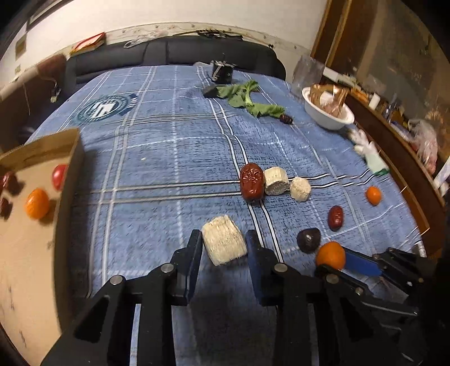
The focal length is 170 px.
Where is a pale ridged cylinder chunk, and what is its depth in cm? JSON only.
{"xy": [223, 243], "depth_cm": 10.7}
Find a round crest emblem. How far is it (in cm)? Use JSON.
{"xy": [105, 106], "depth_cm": 26.2}
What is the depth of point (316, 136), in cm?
30.2
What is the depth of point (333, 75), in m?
0.68
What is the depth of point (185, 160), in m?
0.20
